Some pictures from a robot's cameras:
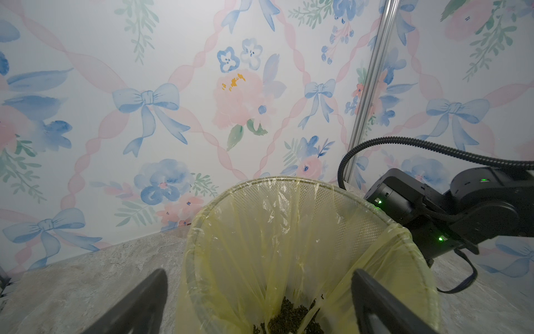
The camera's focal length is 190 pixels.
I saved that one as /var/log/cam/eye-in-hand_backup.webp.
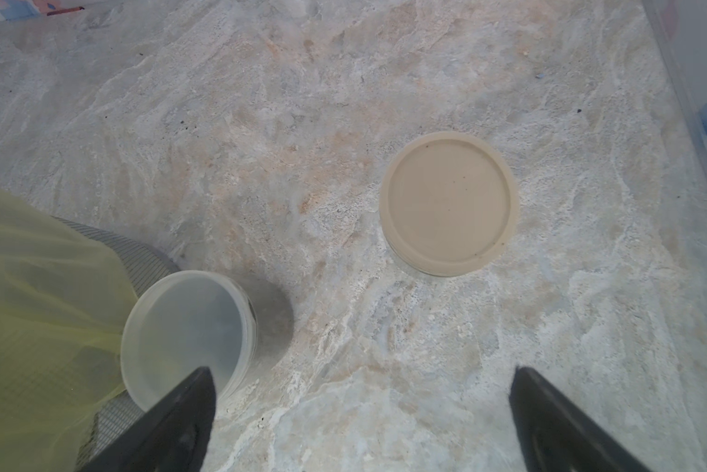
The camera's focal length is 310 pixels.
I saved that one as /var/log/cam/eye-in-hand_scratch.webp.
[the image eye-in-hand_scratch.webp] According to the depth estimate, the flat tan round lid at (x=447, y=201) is 18.3 cm from the camera.
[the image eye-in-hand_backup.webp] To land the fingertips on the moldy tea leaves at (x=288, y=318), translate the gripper 4.8 cm right, 30.1 cm down and 13.2 cm forward.
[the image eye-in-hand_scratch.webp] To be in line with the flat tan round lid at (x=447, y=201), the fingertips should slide 4.4 cm right.
